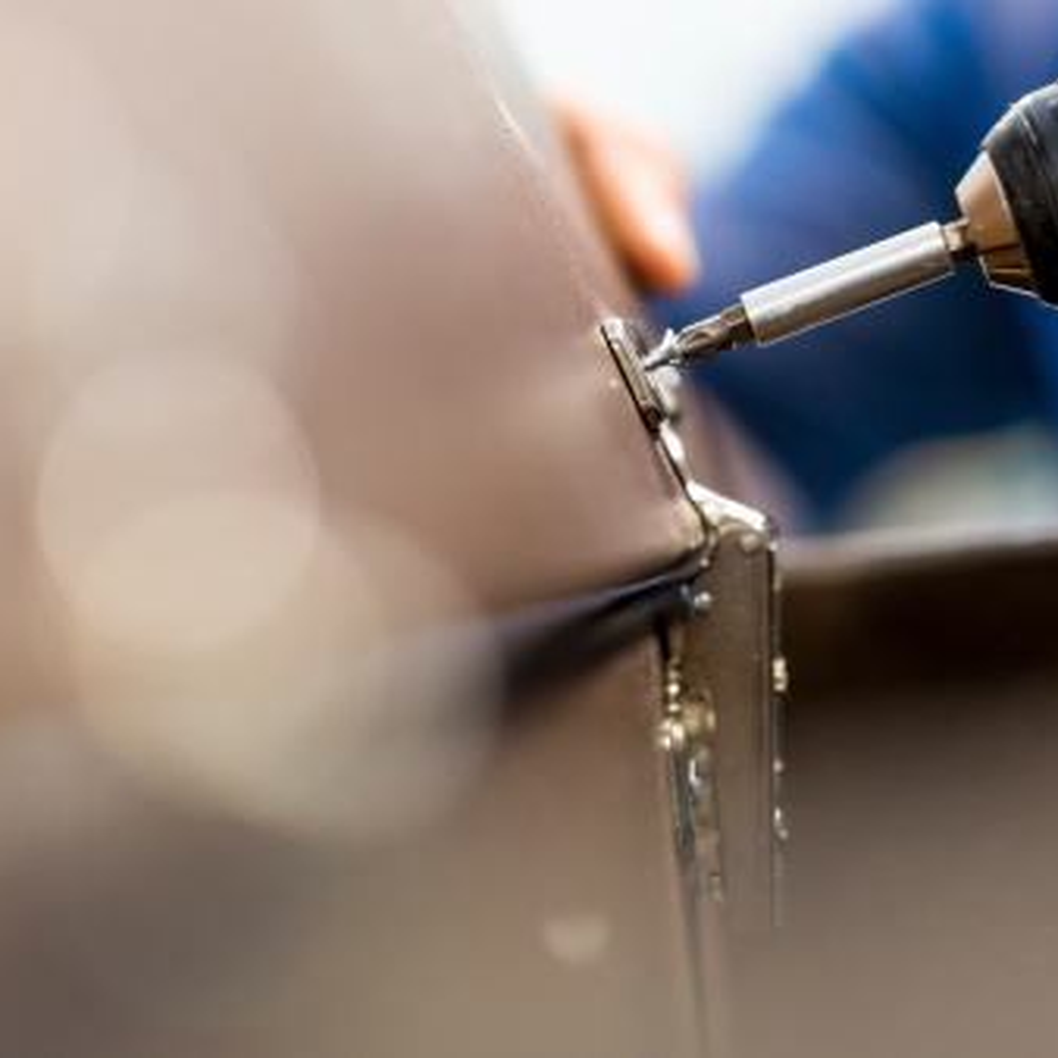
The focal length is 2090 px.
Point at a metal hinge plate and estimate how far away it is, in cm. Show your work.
Pixel: (718, 690)
Endpoints: (636, 327), (743, 934)
Size in the image = sqrt((743 - 636)^2 + (934 - 327)^2) = 616 px
True size ≈ 14.1 cm
Depth = focal length * true size / size in the image = 2090 * 14.1 / 616 = 47.8 cm
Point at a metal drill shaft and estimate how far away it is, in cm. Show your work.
Pixel: (824, 292)
Endpoints: (646, 361), (968, 236)
Size in the image = sqrt((968 - 646)^2 + (361 - 236)^2) = 345 px
True size ≈ 7.0 cm
Depth = focal length * true size / size in the image = 2090 * 7.0 / 345 = 42.4 cm
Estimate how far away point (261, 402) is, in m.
0.319
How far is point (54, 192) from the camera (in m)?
0.307
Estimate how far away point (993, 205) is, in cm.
40.6
